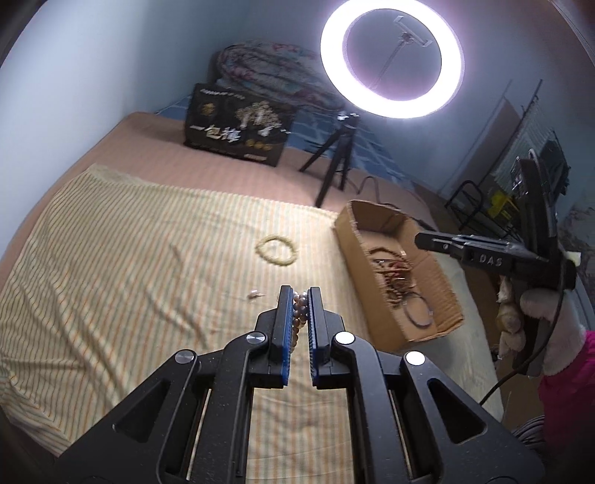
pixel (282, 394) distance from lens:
201 mm
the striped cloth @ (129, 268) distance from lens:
227 mm
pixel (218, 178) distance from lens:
410 mm
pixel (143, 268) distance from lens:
237 mm
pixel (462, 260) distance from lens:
153 mm
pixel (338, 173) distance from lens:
612 mm
